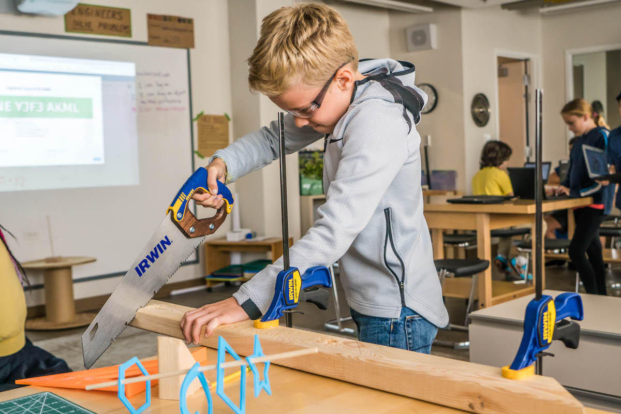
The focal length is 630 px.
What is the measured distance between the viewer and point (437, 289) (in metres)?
1.42

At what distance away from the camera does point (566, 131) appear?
8102 mm

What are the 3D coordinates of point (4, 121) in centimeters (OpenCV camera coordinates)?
(-226, -63, 468)

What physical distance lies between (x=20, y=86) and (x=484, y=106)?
5.00m

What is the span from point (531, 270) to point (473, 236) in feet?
1.82

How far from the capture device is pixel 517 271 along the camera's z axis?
221 inches

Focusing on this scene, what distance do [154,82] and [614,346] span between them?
4392 millimetres

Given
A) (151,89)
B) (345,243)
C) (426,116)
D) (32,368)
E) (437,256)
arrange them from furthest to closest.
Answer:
(426,116) → (151,89) → (437,256) → (32,368) → (345,243)

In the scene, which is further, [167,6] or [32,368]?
[167,6]

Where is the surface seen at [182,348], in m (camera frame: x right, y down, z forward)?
(-0.21, 0.23, 1.05)

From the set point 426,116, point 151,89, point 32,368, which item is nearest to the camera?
point 32,368

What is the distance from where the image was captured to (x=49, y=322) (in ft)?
15.3

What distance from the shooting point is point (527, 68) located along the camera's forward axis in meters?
8.28

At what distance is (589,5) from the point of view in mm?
7625

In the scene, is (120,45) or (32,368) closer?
(32,368)

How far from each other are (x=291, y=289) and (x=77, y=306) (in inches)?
175

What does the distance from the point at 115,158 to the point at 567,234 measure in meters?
4.25

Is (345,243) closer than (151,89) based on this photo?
Yes

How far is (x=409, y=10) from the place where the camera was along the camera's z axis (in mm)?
7145

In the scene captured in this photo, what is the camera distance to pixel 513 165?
8.76 meters

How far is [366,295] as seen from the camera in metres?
1.36

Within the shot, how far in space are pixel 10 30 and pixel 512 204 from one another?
12.4 feet

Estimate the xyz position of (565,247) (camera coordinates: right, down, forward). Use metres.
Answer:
(1.95, 0.31, 4.85)
